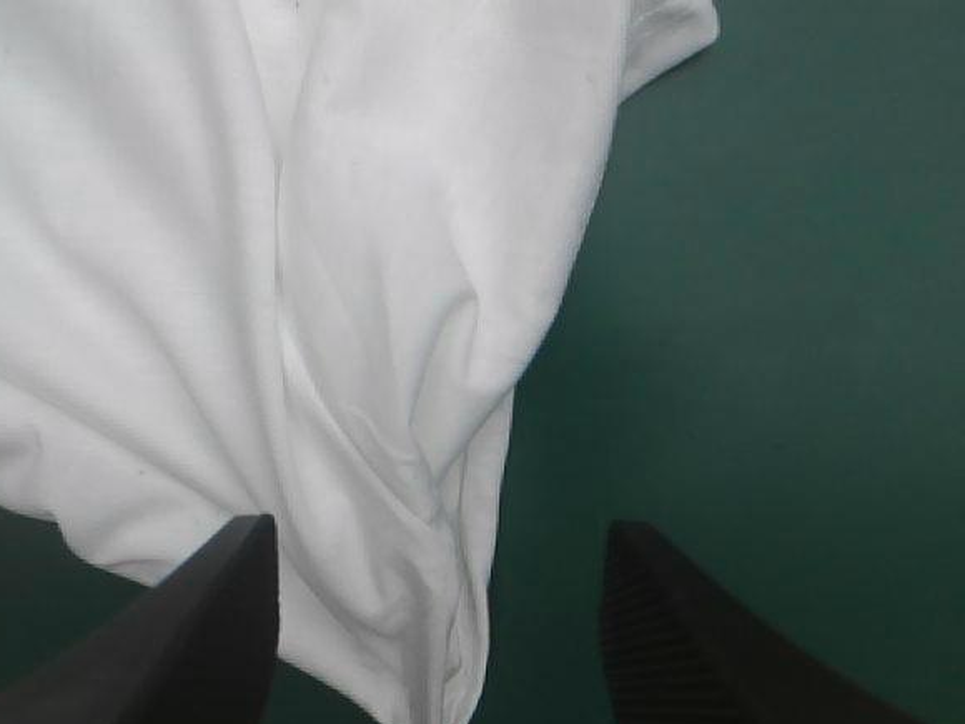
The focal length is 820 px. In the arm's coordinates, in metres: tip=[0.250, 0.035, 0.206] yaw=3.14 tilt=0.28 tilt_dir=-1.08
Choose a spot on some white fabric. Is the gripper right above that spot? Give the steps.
White fabric: pixel (238, 250)
Spot straight below the gripper: (490, 425)
Gap right in the picture ≈ -0.071 m
Gap up in the picture ≈ 0.050 m
Picture right, in the arm's axes = (cos(yaw), sin(yaw)) = (cos(3.14), sin(3.14)) = (-1.000, 0.002)
Picture up, in the arm's axes = (-sin(yaw), cos(yaw)) = (-0.002, -1.000)
Move = gap right * picture right + gap up * picture up = -0.071 * (-1.000, 0.002) + 0.050 * (-0.002, -1.000) = (0.071, -0.050) m
New position = tip + move = (0.250, 0.035) + (0.071, -0.050) = (0.321, -0.015) m
Distance to move = sqrt(0.071^2 + (-0.050)^2) = 0.087 m
Lined up (within 0.02 m)? 0.087 >= 0.02, so no
